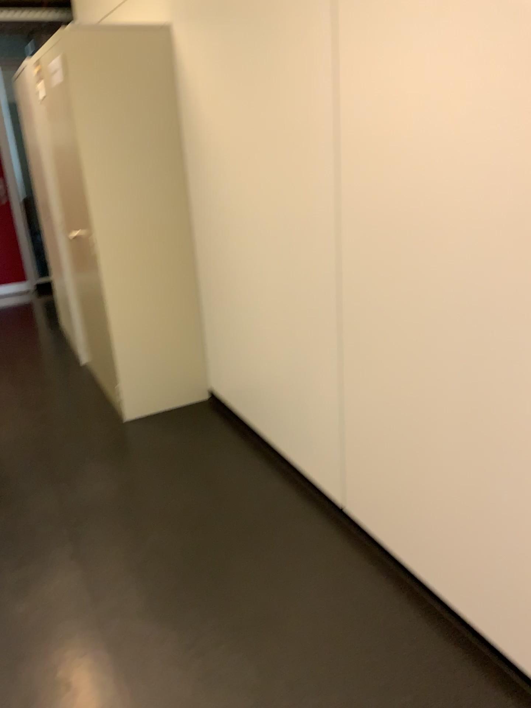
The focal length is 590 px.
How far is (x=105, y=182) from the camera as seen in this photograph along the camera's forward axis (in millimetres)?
2811

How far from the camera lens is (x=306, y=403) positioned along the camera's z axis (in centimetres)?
236

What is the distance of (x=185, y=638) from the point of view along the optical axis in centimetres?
177

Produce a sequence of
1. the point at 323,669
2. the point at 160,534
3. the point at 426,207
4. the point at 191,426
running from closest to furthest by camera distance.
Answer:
the point at 426,207
the point at 323,669
the point at 160,534
the point at 191,426

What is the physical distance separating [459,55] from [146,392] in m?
2.37

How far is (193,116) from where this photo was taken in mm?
2752

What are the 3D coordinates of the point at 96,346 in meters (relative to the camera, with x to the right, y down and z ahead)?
(-0.98, 0.00, 3.45)

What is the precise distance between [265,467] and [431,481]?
108 cm

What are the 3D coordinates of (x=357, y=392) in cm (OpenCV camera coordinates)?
(31, 16, 200)

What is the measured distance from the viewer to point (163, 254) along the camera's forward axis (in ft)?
9.96

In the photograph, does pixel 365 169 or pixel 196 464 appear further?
pixel 196 464

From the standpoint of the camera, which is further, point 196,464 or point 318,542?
point 196,464

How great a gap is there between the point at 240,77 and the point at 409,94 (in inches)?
39.5

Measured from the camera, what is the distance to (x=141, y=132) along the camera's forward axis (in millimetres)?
2816

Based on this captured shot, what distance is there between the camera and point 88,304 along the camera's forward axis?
11.5 ft

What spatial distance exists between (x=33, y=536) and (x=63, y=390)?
4.75 feet

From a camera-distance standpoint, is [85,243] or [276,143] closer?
[276,143]

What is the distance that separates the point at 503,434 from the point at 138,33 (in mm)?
2362

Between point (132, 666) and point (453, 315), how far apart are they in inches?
52.4

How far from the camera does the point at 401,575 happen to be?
1.98 meters

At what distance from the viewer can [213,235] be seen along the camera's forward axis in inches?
112

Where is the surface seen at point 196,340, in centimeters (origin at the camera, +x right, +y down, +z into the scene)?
(-38, -3, 329)

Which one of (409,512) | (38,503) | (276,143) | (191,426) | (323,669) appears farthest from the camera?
(191,426)
